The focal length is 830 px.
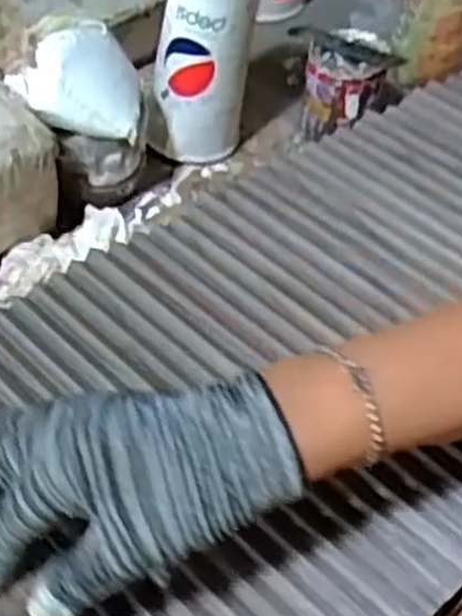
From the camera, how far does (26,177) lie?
0.649 metres

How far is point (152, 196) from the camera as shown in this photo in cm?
74.5

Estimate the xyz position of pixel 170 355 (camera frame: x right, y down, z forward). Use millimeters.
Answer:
(-35, 28, 491)

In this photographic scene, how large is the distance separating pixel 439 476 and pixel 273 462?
156 mm

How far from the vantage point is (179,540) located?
311 mm

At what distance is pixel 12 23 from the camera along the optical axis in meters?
0.640

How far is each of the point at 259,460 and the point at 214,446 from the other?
1.8 cm

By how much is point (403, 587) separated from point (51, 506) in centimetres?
18.3

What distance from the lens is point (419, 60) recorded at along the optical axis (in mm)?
854

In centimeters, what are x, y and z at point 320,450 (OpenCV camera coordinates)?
(3.4, 5.6, 32.6)

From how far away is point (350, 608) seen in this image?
38.3cm

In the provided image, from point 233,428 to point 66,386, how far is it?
176 millimetres

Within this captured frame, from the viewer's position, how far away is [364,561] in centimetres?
40.3

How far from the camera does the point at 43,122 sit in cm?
65.7

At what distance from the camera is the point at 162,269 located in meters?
0.540

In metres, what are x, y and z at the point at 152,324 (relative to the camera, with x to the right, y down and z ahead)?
(-0.048, 0.011, 0.508)

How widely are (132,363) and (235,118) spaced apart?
1.131 feet
